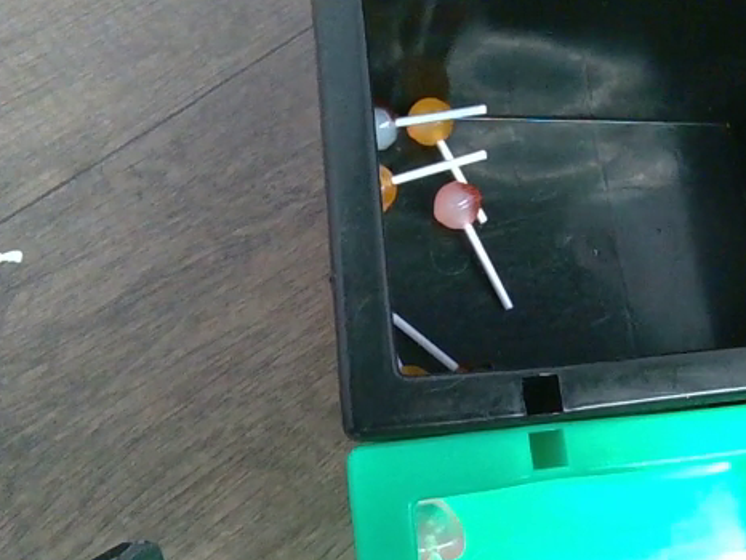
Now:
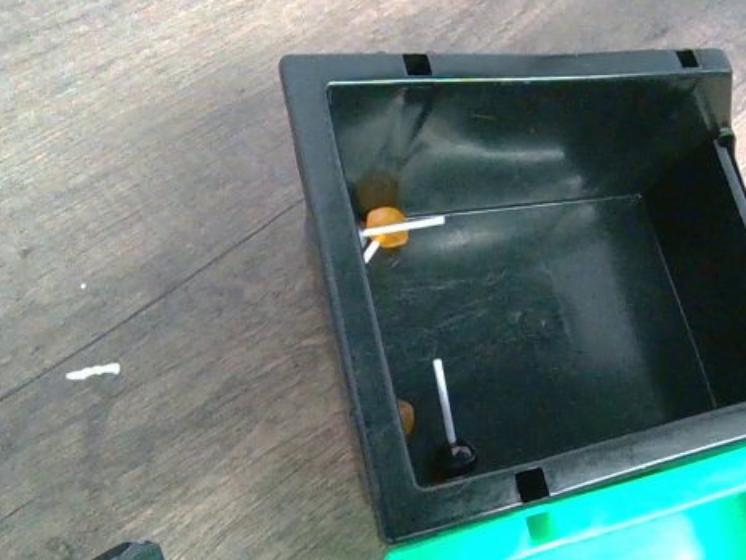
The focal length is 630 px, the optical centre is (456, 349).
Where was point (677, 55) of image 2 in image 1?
out of view
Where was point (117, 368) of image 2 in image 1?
[19, 256]
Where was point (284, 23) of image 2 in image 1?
out of view
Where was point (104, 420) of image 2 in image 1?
[3, 312]
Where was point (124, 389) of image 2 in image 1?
[26, 279]
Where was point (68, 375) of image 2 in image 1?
out of view
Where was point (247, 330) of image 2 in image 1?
[170, 217]
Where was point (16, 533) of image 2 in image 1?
out of view
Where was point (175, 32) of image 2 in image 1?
out of view
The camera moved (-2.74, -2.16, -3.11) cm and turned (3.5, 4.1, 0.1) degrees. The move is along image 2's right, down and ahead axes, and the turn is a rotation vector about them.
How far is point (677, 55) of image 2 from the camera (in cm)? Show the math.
In image 1: out of view, so can't triangulate
Depth by eye ~ 19.3 cm
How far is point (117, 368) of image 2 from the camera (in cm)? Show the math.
In image 1: (19, 256)
Lens distortion: small
Corrected for the turn = (19, 256) rotated by (-3.5, -4.1, -0.1) degrees = (-48, 292)
Shift in x = -48 - 117 = -165 px
Pixels from centre = -48 - 456 = -504 px
Depth = (focal length * move right - pixels from centre * move ahead) / shift = (630 * (-2.74) - (-504) * (-3.11)) / (-165) = (-1726.2 - 1567.44) / (-165) = -3293.64 / (-165) = 20.0 cm
